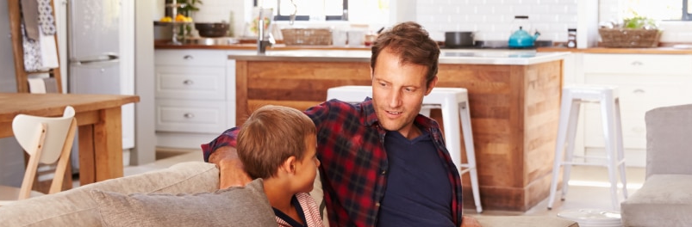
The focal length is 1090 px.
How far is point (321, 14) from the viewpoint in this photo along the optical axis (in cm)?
906

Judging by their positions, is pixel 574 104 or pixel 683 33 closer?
pixel 574 104

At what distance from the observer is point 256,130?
2129 millimetres

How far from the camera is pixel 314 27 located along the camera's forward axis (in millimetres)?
8907

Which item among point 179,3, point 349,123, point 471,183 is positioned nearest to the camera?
point 349,123

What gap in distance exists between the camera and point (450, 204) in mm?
2491

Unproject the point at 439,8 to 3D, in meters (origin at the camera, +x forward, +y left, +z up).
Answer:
(8.39, -0.72, 0.81)

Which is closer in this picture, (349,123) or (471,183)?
(349,123)

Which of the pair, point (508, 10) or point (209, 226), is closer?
point (209, 226)

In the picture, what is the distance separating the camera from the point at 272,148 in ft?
6.92

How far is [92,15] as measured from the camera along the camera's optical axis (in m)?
6.67

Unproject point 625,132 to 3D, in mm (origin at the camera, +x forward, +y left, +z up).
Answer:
(7169, -1847, -128)

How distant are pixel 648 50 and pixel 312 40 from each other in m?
2.77

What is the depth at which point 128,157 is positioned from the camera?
7331mm

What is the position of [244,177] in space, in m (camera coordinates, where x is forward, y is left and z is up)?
(2.13, 0.20, -0.12)

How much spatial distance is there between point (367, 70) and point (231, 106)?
2.42 metres

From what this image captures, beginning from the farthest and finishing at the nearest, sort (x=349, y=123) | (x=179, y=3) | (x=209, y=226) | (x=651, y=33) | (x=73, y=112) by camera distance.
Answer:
1. (x=179, y=3)
2. (x=651, y=33)
3. (x=73, y=112)
4. (x=349, y=123)
5. (x=209, y=226)

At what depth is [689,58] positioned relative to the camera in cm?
694

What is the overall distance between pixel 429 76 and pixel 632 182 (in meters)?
4.51

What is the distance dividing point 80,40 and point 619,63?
343cm

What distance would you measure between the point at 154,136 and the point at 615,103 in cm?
328

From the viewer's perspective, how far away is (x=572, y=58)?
7.27m

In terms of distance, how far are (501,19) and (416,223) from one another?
6008 mm
